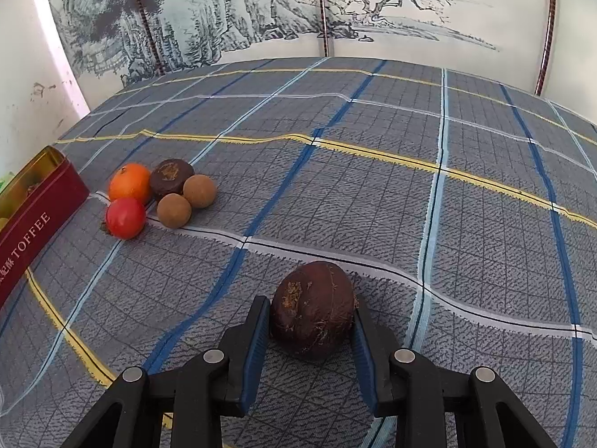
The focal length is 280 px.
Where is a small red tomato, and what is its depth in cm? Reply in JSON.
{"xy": [126, 217], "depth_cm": 16.3}
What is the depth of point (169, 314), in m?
0.134
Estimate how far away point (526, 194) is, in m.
0.165
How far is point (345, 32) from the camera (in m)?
0.482
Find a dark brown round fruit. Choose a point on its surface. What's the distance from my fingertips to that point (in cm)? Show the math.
Where the fingertips would meet: at (308, 307), depth ≈ 12.9 cm
Dark brown round fruit: at (313, 314), depth ≈ 10.1 cm
Ahead = object depth − fingertip depth = 10.1 − 12.9 = -2.8 cm
Right of the fingertips ≈ 0.1 cm
Down from the fingertips ≈ -0.6 cm
Distance = √(ahead² + right² + down²) = √((-2.8)² + 0.1² + (-0.6)²) = 2.9 cm
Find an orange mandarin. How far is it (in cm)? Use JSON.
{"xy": [130, 183], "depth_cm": 17.8}
